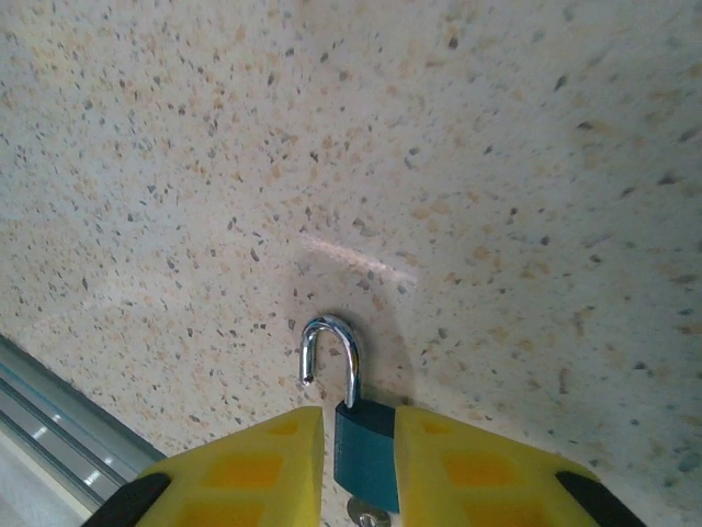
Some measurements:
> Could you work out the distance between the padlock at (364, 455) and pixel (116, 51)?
roughly 13.9 cm
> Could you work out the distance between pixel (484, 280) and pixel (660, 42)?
roughly 5.2 cm
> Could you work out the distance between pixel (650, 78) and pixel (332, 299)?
roughly 8.2 cm
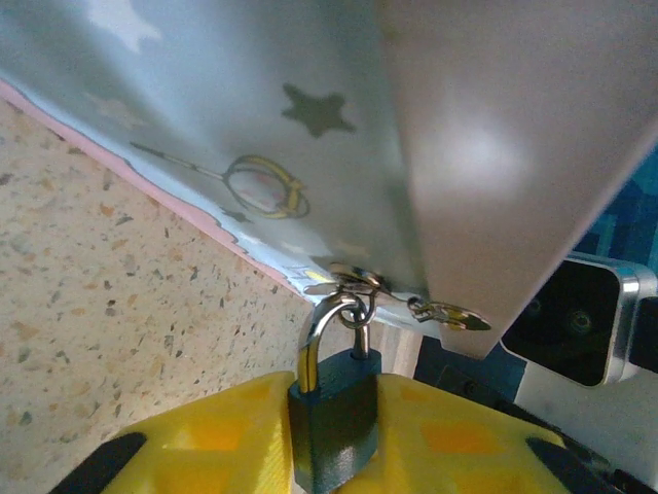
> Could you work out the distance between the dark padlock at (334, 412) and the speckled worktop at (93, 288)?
roughly 5.5 cm
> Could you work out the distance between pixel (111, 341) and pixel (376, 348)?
roughly 27.2 cm
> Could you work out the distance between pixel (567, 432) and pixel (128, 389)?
roughly 15.3 cm
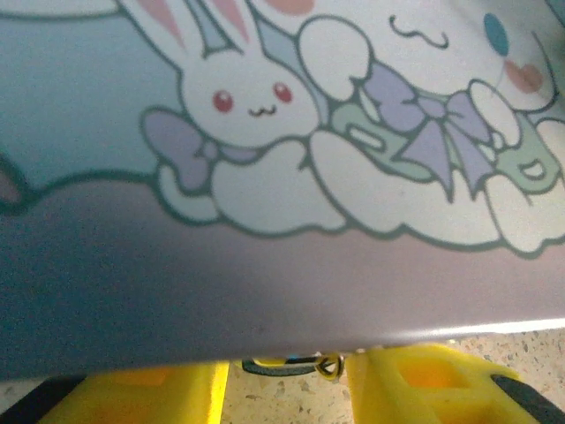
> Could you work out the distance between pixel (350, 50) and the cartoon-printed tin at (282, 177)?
roughly 2.0 cm
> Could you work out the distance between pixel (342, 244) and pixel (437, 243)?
roughly 1.3 cm
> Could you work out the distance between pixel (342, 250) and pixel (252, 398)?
roughly 7.6 cm
